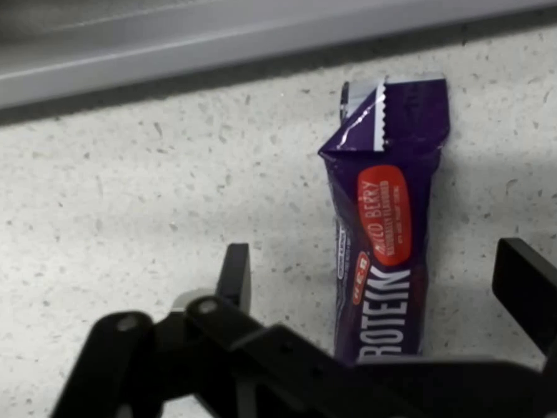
<question>What's the distance to the purple protein bar at (383, 237) from the camera position, in cm? Reply in plain English.</question>
<answer>I'd say 16.3cm.</answer>
<question>Find the depth of point (45, 65). Answer in cm. Reply in plain English.</question>
<answer>14.8cm.</answer>
<question>Let me know the depth of point (515, 137). Answer in cm. Reply in plain English.</question>
<answer>Depth: 17.5cm.</answer>
<question>What's the 3D distance the purple protein bar at (383, 237) to point (350, 154), in cm? Reply in plain English.</question>
<answer>Approximately 3.3cm.</answer>
<question>Can you tell how far point (32, 10) is from the camera, in cm? Reply in plain English.</question>
<answer>Depth: 15.4cm.</answer>
<question>Estimate how far from the lens point (326, 196) is. Answer in cm. Reply in plain English.</question>
<answer>It's roughly 18.4cm from the lens.</answer>
